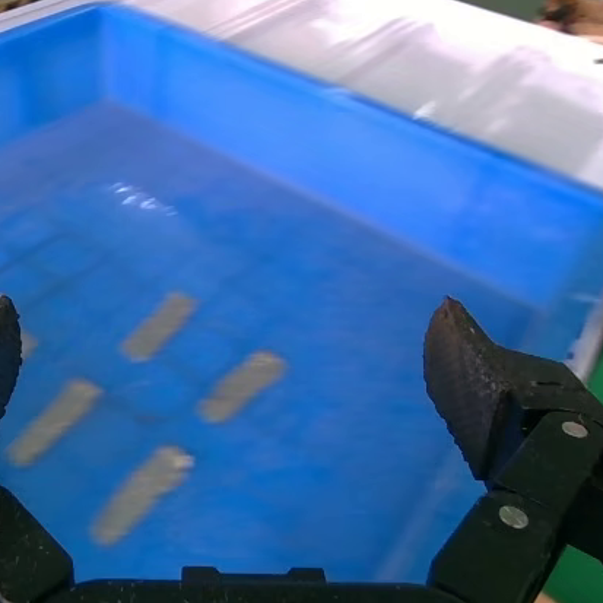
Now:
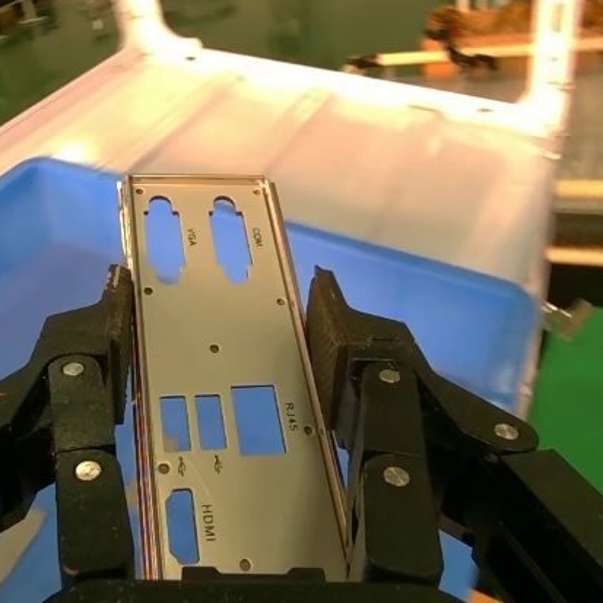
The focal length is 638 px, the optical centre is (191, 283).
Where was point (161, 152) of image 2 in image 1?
[236, 44]
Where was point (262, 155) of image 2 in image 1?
[341, 65]
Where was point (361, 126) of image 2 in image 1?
[458, 56]
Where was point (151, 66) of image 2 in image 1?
out of view
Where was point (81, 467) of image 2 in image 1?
on the gripper
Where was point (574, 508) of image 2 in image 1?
on the gripper
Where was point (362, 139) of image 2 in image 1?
[458, 68]
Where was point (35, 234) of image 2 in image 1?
[87, 85]
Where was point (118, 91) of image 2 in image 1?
out of view
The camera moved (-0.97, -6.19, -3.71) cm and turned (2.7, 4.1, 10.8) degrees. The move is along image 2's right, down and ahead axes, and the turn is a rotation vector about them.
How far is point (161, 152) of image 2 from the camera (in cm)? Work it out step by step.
Same point in image 1: (236, 44)
Lens distortion: small
Without the rotation = (236, 44) rotated by (-2.7, -4.1, -10.8) degrees = (148, 78)
Shift in y = 78 - 152 = -74 px
Pixels from centre = 78 - 283 = -205 px
Depth = (focal length * move down - pixels from centre * move ahead) / shift = (638 * (-6.19) - (-205) * (-3.71)) / (-74) = (-3949.22 - 760.55) / (-74) = -4709.77 / (-74) = 63.6 cm
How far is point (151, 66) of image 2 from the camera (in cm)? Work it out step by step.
Same point in image 1: out of view, so can't triangulate
Estimated depth ~ 80.5 cm
